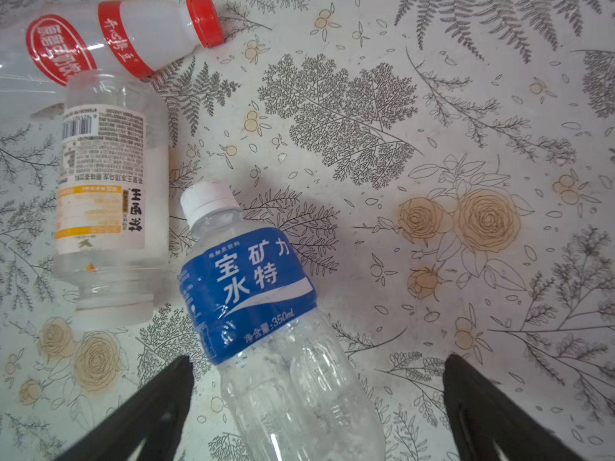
Between the spot at pixel (x=409, y=186) and the spot at pixel (x=406, y=133), how far is it?
[1] 37 millimetres
[2] 64 millimetres
[1] 37 millimetres

Range to the spot at pixel (x=211, y=248)?
[1] 480 millimetres
[2] 129 millimetres
[3] 927 millimetres
[4] 248 millimetres
[2] 129 millimetres

Let me know the depth of the spot at pixel (x=68, y=75).
[1] 191 millimetres
[2] 390 millimetres
[1] 191 millimetres

Less than 200 millimetres between the lens and the spot at pixel (x=464, y=186)?
[1] Yes
[2] No
[1] Yes

How much distance separates the camera from the spot at pixel (x=406, y=133)?
[1] 125 millimetres
[2] 179 millimetres
[2] 179 millimetres

How far is the spot at pixel (x=371, y=143) from the spot at pixel (x=92, y=242)?
[1] 108 millimetres
[2] 178 millimetres
[3] 40 millimetres
[4] 66 millimetres
[2] 178 millimetres

Guess how far the spot at pixel (x=409, y=186) is from the lens.
[1] 174 millimetres
[2] 108 millimetres
[3] 67 millimetres
[4] 41 millimetres
[1] 174 millimetres

